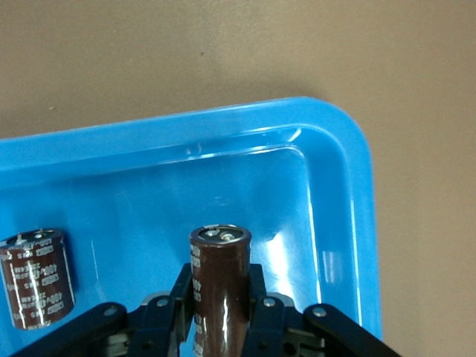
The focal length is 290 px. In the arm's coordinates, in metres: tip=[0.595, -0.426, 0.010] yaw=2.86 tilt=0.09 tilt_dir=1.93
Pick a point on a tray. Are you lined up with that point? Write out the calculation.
Tray: at (280, 169)
Going straight down, the gripper lands at: (222, 290)
Error right in the picture ≈ 0.036 m
Error up in the picture ≈ 0.068 m
Picture right, in the arm's axes = (cos(yaw), sin(yaw)) = (cos(2.86), sin(2.86)) = (-0.961, 0.278)
Picture up, in the arm's axes = (-sin(yaw), cos(yaw)) = (-0.278, -0.961)
Move = error right × picture right + error up × picture up = 0.036 × (-0.961, 0.278) + 0.068 × (-0.278, -0.961) = (-0.053, -0.055) m
New position = tip + move = (0.595, -0.426) + (-0.053, -0.055) = (0.542, -0.481) m
Length of the move = √((-0.053)² + (-0.055)²) = 0.076 m
Lined up (within 0.02 m)? 0.076 ≥ 0.02, so no
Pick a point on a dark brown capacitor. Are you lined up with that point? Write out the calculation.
Dark brown capacitor: at (37, 280)
Going straight down, the gripper lands at: (222, 290)
Error right in the picture ≈ -0.096 m
Error up in the picture ≈ 0.015 m
Picture right, in the arm's axes = (cos(yaw), sin(yaw)) = (cos(2.86), sin(2.86)) = (-0.961, 0.278)
Picture up, in the arm's axes = (-sin(yaw), cos(yaw)) = (-0.278, -0.961)
Move = error right × picture right + error up × picture up = -0.096 × (-0.961, 0.278) + 0.015 × (-0.278, -0.961) = (0.088, -0.041) m
New position = tip + move = (0.595, -0.426) + (0.088, -0.041) = (0.683, -0.467) m
Length of the move = √(0.088² + (-0.041)²) = 0.097 m
Lined up (within 0.02 m)? 0.097 ≥ 0.02, so no
